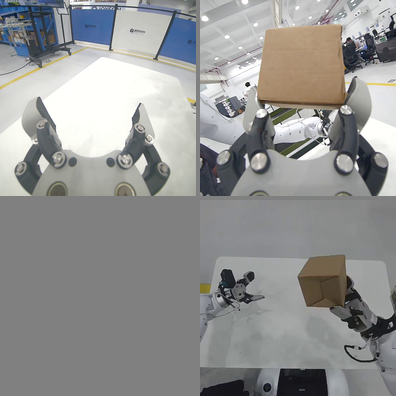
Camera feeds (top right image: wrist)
Width across the carton @ (300, 65), please.
about 7.9 centimeters
